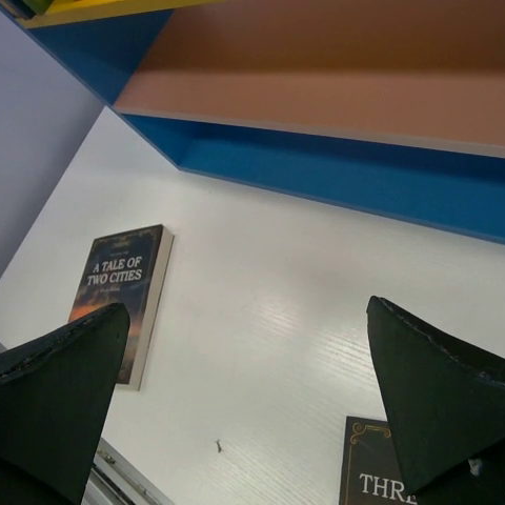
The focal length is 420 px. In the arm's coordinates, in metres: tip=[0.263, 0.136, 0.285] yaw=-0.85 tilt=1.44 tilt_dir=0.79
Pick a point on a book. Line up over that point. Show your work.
Book: at (124, 270)
Where the gripper would land: (401, 422)
Offset right in the image ~ -0.319 m
Offset up in the image ~ 0.212 m
Image right, in the arm's axes = (cos(yaw), sin(yaw)) = (cos(-0.85), sin(-0.85)) = (0.660, -0.751)
Image up, in the arm's axes = (-sin(yaw), cos(yaw)) = (0.751, 0.660)
Move = offset right * image right + offset up * image up = -0.319 * (0.660, -0.751) + 0.212 * (0.751, 0.660) = (-0.051, 0.379) m
Goal = tip + move = (0.263, 0.136) + (-0.051, 0.379) = (0.212, 0.515) m
Length of the move = sqrt((-0.051)**2 + 0.379**2) = 0.382 m
Already lined up (within 0.02 m)? 0.382 >= 0.02, so no
